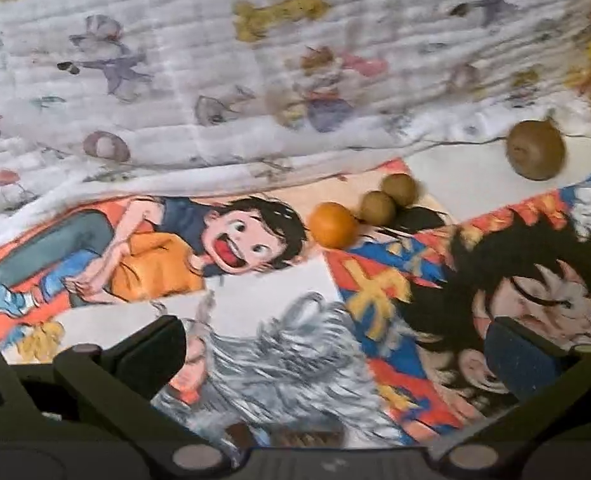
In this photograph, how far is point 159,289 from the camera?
13.10 inches

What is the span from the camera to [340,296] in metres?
0.310

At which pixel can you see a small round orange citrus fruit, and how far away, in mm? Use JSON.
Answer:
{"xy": [332, 225], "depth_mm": 336}

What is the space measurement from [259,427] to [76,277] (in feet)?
0.607

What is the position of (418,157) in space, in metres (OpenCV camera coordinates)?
(0.112, -0.075, 0.418)

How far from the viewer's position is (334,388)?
0.268m

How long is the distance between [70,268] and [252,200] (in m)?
0.159

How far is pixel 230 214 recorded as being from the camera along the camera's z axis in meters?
0.377

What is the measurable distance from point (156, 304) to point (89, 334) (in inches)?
2.14

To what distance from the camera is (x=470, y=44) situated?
1.187ft

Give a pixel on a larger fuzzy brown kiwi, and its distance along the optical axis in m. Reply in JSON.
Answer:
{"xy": [535, 150], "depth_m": 0.363}

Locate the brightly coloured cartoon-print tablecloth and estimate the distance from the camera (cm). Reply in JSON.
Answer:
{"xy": [459, 274], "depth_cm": 31.7}

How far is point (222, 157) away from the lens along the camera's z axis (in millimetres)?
371

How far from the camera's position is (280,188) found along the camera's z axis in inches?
15.55

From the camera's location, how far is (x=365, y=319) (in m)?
0.295

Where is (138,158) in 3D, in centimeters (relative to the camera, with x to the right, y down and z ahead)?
(-12.7, -6.4, 36.0)

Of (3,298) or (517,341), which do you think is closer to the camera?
(517,341)

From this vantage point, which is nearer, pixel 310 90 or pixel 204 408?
pixel 204 408

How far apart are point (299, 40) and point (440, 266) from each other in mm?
195

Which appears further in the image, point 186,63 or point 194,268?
point 194,268
